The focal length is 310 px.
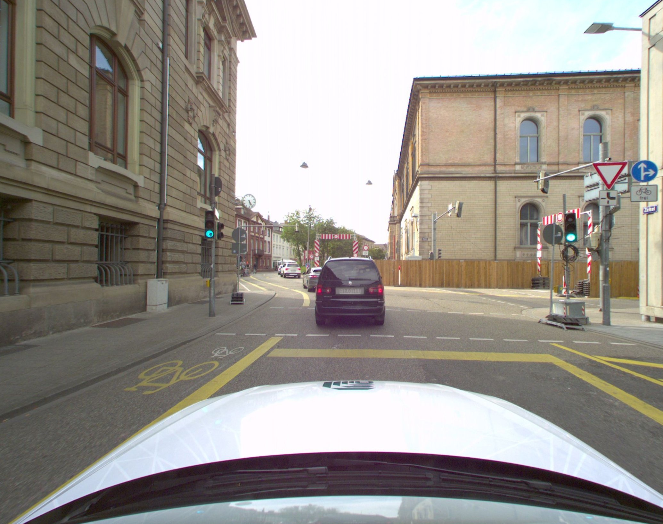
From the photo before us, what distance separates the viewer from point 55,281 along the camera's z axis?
6.89 metres

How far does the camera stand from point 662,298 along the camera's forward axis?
26.2 feet

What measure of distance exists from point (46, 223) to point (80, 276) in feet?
4.56

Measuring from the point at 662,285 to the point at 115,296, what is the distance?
14604mm

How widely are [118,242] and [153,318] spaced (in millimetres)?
2526

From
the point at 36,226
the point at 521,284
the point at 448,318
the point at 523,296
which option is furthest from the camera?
the point at 521,284

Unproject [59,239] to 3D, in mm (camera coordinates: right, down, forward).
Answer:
(-5769, -472, 6865)

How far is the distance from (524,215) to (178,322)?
2903 centimetres

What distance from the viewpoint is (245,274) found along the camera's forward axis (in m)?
37.8

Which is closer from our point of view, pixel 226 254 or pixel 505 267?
pixel 226 254

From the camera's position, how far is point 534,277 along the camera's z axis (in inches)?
858

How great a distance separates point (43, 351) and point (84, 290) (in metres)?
2.29

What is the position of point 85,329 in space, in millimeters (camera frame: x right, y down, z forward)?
(-5522, 1507, 7266)

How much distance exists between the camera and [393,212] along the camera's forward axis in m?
58.4

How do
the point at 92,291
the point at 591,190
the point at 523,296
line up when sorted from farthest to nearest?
1. the point at 523,296
2. the point at 591,190
3. the point at 92,291

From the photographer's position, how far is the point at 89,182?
7883mm

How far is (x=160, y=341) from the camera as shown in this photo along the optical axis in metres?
6.18

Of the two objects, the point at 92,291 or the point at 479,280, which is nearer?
the point at 92,291

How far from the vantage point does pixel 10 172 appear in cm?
581

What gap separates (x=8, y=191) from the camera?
586 cm

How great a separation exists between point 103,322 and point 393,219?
177 ft

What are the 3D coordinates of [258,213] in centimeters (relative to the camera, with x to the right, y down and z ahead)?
(-1589, -1069, 6990)

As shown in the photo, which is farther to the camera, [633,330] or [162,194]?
[162,194]
